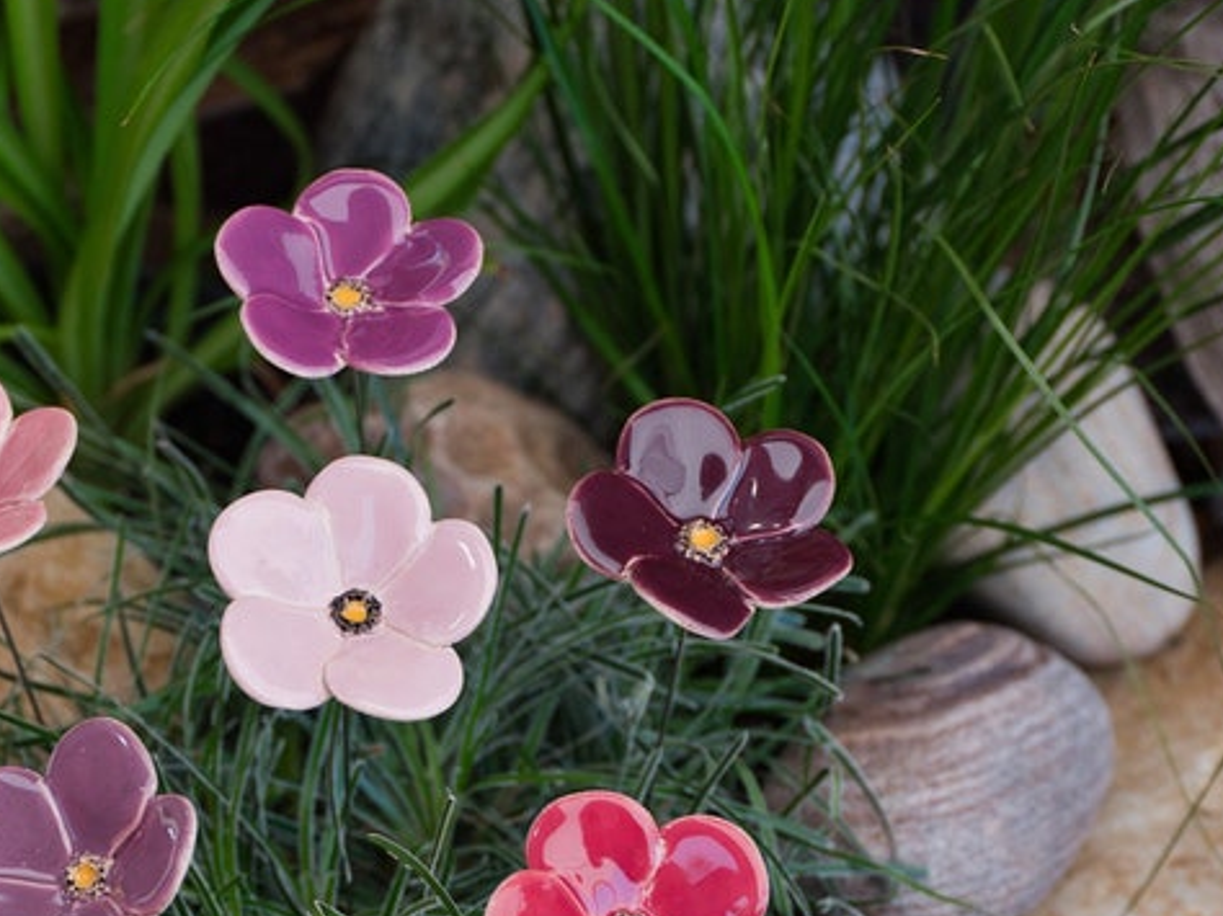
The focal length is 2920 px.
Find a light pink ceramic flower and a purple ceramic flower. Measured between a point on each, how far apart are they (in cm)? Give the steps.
Light pink ceramic flower: at (349, 592), depth ≈ 45.6 cm
Purple ceramic flower: at (710, 517), depth ≈ 46.6 cm
Difference across the image ≈ 5.9 cm
Depth difference = 46.6 - 45.6 = 1.0 cm
Distance = sqrt(difference across the image^2 + depth difference^2) = sqrt(5.9^2 + 1.0^2) = 6.0 cm
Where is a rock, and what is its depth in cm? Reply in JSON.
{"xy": [963, 775], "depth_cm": 58.3}
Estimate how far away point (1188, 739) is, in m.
0.639
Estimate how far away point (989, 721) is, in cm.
58.8
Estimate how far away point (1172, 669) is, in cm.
65.5
